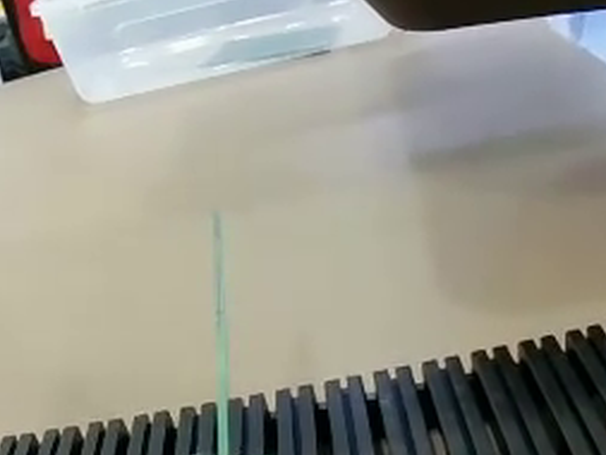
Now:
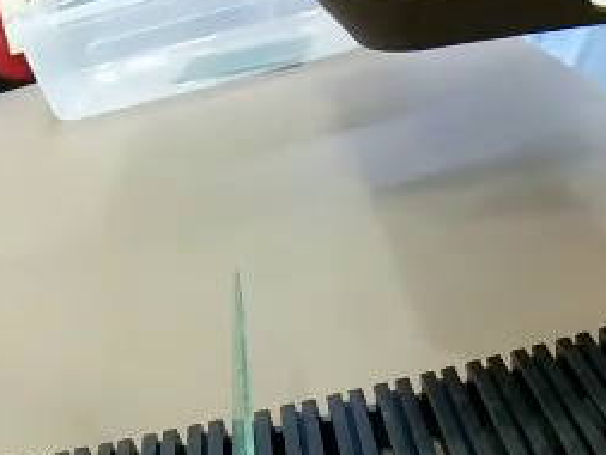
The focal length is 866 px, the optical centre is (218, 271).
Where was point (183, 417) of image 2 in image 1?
[176, 399]
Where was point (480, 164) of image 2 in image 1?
[501, 153]
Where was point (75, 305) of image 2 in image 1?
[81, 284]
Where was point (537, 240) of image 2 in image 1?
[555, 231]
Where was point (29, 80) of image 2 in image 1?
[57, 62]
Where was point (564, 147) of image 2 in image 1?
[588, 138]
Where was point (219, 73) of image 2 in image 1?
[245, 58]
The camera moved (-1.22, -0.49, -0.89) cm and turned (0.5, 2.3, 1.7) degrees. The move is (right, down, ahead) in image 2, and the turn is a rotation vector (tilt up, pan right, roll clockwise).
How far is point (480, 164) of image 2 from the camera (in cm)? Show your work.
Same point in image 1: (501, 153)
Lens distortion: too large to triangulate
Depth ≈ 45.4 cm
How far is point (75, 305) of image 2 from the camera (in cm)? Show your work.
Same point in image 1: (81, 284)
Lens distortion: small
With the camera's turn undone = (81, 284) rotated by (-0.5, -2.3, -1.7) degrees = (46, 296)
Shift in x = 46 − 75 = -29 px
Pixels from centre = 46 − 218 = -172 px
Depth = (focal length × move right − pixels from centre × move ahead) / shift = (866 × (-1.22) − (-172) × (-0.89)) / (-29) = (-1056.52 − 153.08) / (-29) = -1209.6 / (-29) = 41.7 cm
